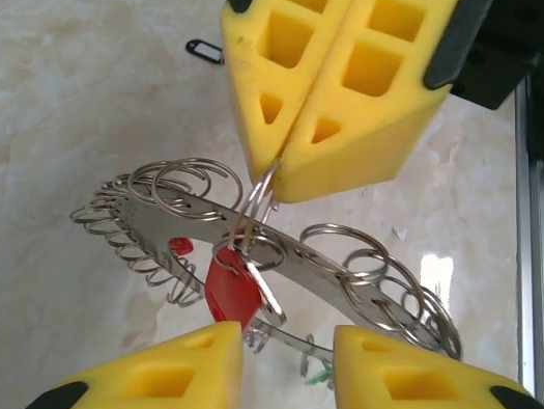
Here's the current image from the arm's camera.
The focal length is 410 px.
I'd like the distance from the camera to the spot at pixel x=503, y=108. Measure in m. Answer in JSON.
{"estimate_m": 0.416}
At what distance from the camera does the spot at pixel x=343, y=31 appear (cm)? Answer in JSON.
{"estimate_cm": 8.2}
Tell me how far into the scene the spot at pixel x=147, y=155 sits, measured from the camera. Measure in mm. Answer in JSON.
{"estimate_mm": 363}
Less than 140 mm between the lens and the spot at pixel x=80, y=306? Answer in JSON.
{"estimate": false}
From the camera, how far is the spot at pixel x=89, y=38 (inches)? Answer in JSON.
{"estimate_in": 16.7}
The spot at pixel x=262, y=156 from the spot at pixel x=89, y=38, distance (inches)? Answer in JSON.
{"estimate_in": 16.6}
